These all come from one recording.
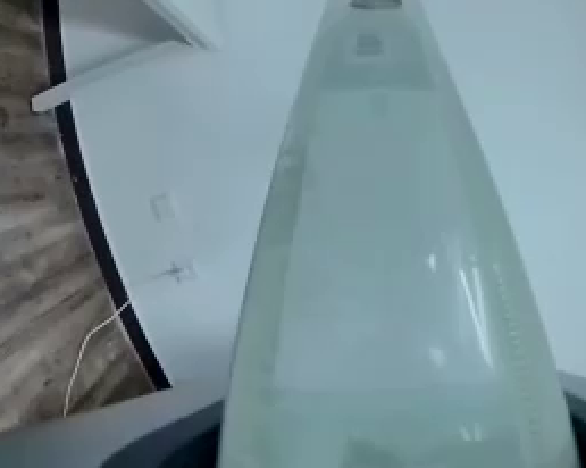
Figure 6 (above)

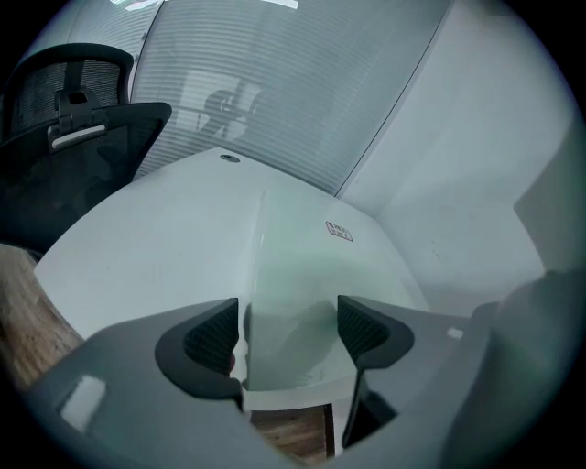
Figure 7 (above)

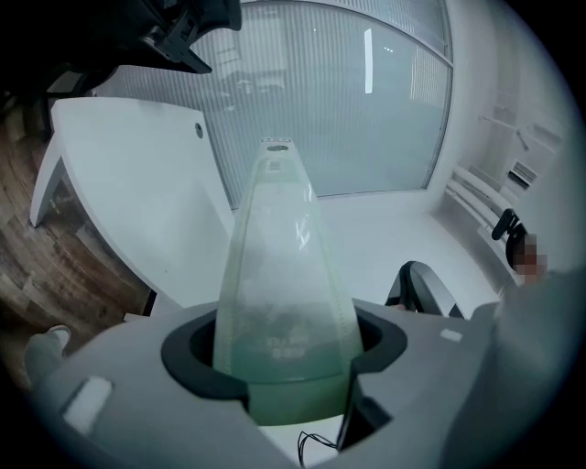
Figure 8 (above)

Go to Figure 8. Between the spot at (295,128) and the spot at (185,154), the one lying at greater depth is the spot at (295,128).
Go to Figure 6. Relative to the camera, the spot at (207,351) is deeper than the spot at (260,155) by 0.23 meters.
